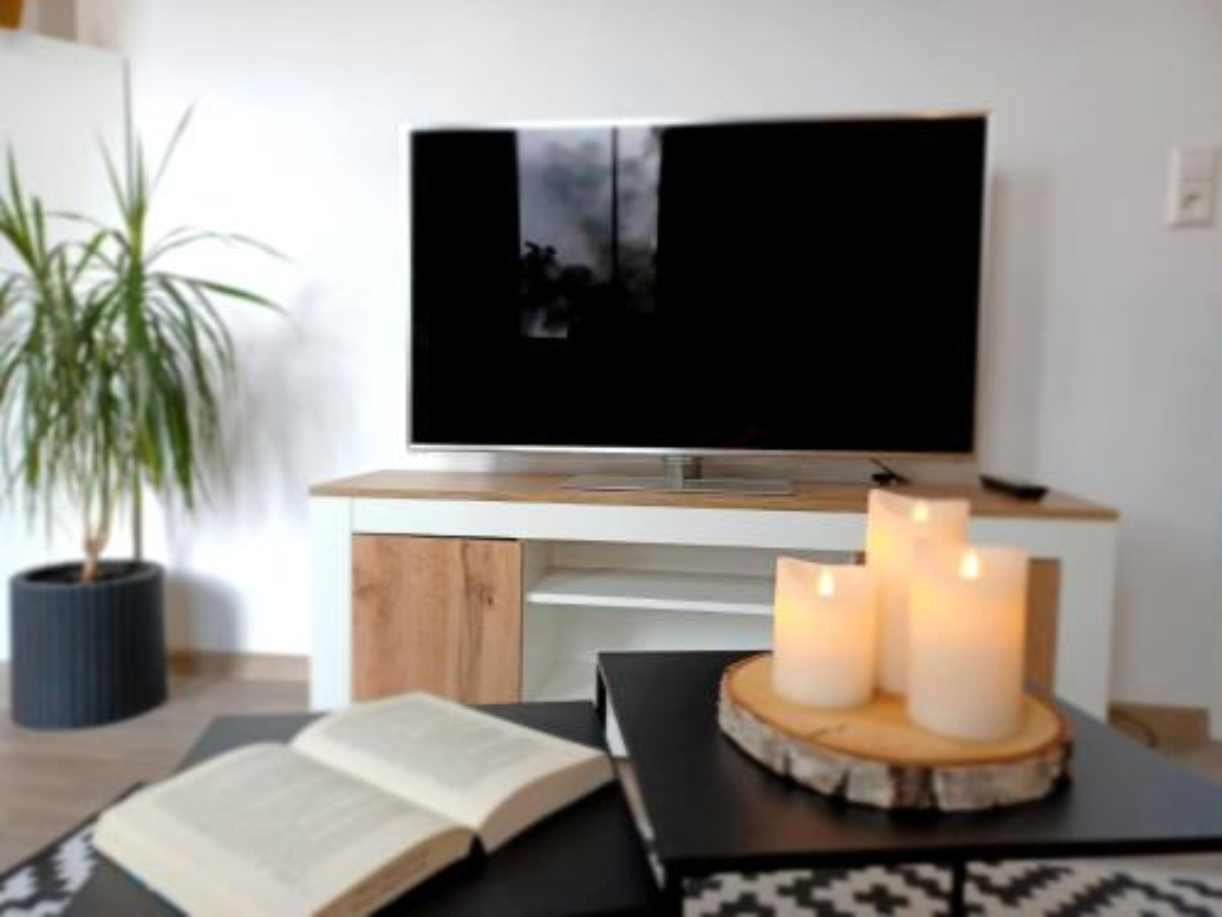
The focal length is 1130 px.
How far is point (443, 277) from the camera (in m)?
2.178
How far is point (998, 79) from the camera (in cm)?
220.5
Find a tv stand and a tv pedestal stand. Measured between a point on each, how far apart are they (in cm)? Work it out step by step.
Tv stand: pixel (634, 583), depth ≈ 216.6 cm
Tv pedestal stand: pixel (680, 480), depth ≈ 214.5 cm
Gap across the image ≈ 21.6 cm
Depth gap = 216.6 - 214.5 = 2.1 cm
Total distance = √(gap across the image² + depth gap²) = √(21.6² + 2.1²) = 21.7 cm
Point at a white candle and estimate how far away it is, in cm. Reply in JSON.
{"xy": [895, 566], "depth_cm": 112.7}
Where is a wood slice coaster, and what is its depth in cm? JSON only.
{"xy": [890, 749], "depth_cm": 102.8}
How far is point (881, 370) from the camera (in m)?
2.100
